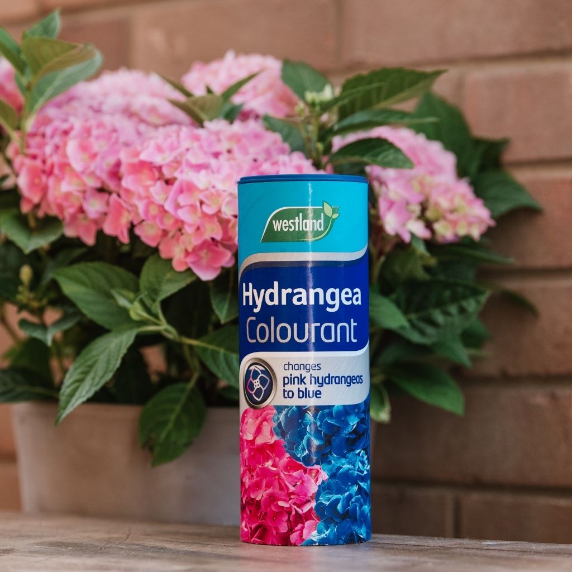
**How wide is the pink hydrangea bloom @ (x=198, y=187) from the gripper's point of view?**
A grasp on the pink hydrangea bloom @ (x=198, y=187) requires a jaw opening of about 4.1 inches.

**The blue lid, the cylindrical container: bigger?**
Regardless of how they appear in the image, the bigger of the blue lid and the cylindrical container is the cylindrical container.

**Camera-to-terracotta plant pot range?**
Relative to the camera, the terracotta plant pot sits at a depth of 35.8 inches.

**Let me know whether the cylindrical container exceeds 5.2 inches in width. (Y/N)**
N

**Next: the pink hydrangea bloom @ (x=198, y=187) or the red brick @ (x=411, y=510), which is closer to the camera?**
For the pink hydrangea bloom @ (x=198, y=187) versus the red brick @ (x=411, y=510), closer to the camera is the pink hydrangea bloom.

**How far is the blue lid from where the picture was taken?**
The camera sees the blue lid at a depth of 29.2 inches.

